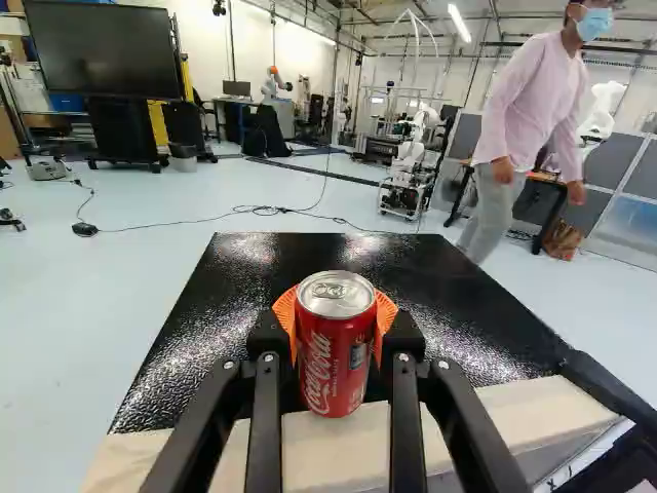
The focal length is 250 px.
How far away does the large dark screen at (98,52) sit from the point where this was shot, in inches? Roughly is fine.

100 inches

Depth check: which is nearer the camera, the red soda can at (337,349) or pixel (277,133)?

the red soda can at (337,349)

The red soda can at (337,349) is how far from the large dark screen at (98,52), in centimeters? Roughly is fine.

424 centimeters

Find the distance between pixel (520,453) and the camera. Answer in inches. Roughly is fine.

8 inches

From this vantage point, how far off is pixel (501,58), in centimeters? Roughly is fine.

587 centimeters

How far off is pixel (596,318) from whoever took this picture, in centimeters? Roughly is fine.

165 centimeters

